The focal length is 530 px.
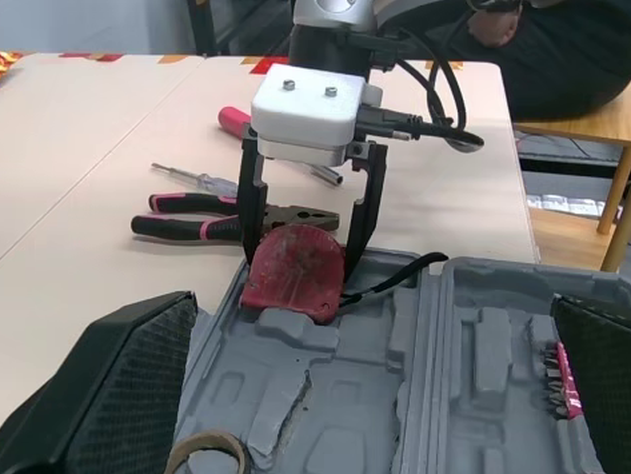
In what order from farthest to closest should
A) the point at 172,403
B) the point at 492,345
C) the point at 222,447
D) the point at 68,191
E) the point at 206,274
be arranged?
the point at 68,191, the point at 206,274, the point at 492,345, the point at 222,447, the point at 172,403

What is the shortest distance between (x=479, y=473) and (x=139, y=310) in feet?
0.646

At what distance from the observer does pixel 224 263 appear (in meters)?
0.363

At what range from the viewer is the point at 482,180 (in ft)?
1.452

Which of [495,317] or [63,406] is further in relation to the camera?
[495,317]

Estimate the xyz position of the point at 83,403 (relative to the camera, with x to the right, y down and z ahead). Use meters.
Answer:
(-0.027, 0.020, 0.061)

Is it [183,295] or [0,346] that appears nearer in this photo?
[183,295]

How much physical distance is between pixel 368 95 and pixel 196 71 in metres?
0.480

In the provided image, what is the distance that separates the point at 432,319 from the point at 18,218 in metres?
0.334

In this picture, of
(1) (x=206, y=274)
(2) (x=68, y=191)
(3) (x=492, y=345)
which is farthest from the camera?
(2) (x=68, y=191)

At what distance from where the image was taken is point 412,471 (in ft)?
0.732

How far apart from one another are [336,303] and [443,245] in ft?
0.346

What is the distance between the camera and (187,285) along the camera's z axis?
345 millimetres

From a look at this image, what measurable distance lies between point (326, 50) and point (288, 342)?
0.520 feet

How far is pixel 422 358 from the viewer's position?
0.904 ft

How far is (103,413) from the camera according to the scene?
0.206 feet

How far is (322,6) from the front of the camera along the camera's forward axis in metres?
0.275

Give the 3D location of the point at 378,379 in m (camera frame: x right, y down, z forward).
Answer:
(0.033, 0.074, 0.270)

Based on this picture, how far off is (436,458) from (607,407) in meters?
0.162

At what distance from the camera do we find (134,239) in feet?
1.281

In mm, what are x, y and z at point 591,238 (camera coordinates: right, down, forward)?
(678, 3, 1271)

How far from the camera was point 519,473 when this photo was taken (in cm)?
22.6

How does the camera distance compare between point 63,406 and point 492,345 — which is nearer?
point 63,406
